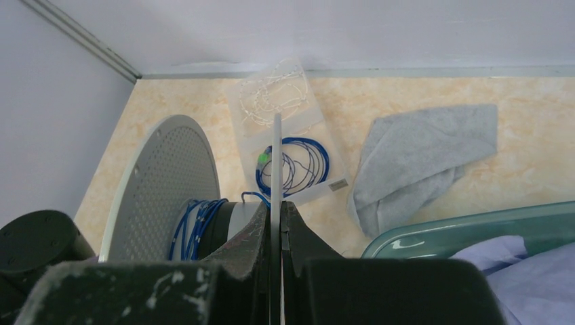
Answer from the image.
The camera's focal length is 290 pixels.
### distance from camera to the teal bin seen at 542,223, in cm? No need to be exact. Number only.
35

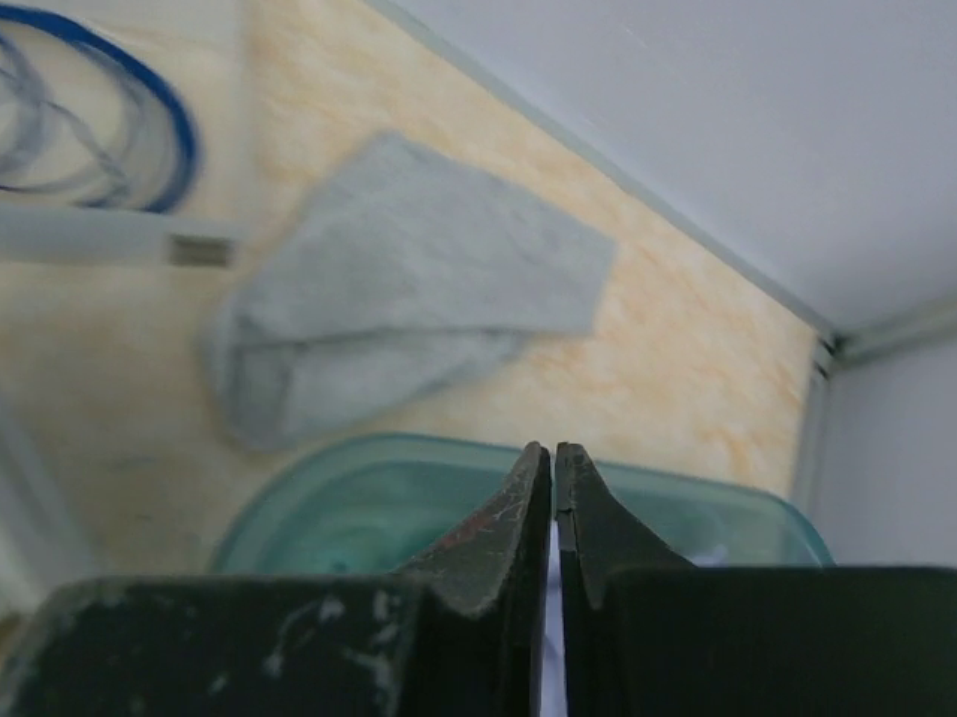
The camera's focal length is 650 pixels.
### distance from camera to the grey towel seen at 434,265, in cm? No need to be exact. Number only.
37

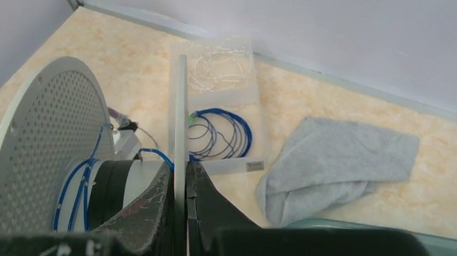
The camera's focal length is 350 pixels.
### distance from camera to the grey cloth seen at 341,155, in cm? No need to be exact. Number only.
56

